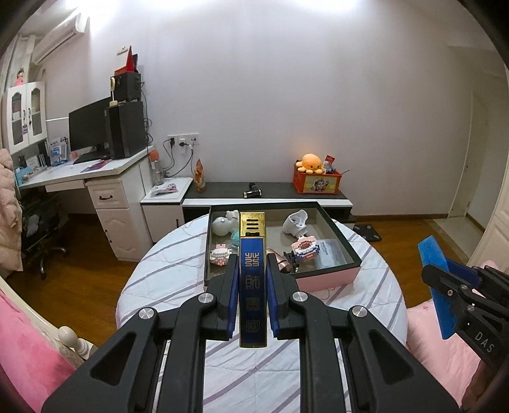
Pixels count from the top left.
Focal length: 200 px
Operator: Determine whether the orange plush is wider than 1 foot. True or false?
Robot: false
Operator: depth of the orange plush
Round it. Don't use digits.
Robot: four feet
